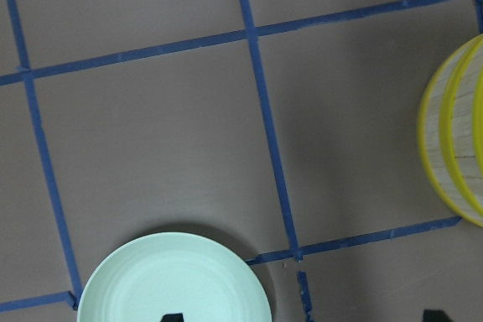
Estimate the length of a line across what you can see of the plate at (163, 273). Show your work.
Actual size ≈ 19.6 cm
Edge pixels: (81, 298), (270, 315)
Apparent size = √((270 − 81)² + (315 − 298)²) = 190 px
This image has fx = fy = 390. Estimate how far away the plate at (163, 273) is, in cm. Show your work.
Depth = focal length × actual size / apparent size = 390 × 19.6 / 190 = 40.2 cm
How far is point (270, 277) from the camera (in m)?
0.429
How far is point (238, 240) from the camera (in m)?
0.426
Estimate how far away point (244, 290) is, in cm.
41.7
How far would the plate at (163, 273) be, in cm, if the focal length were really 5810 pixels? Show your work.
Depth = focal length × actual size / apparent size = 5810 × 19.6 / 190 = 599.3 cm
